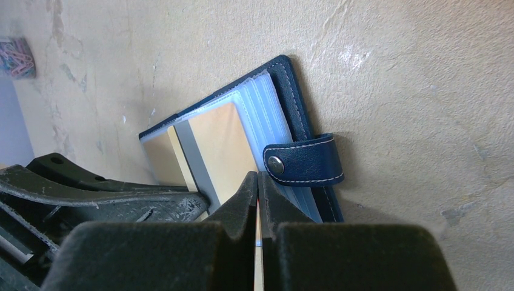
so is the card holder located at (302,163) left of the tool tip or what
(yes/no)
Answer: no
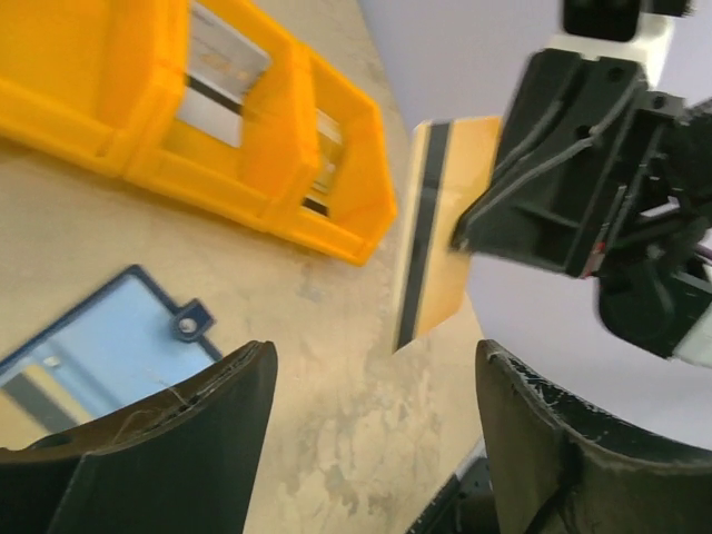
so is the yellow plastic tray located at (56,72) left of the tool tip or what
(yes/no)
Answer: yes
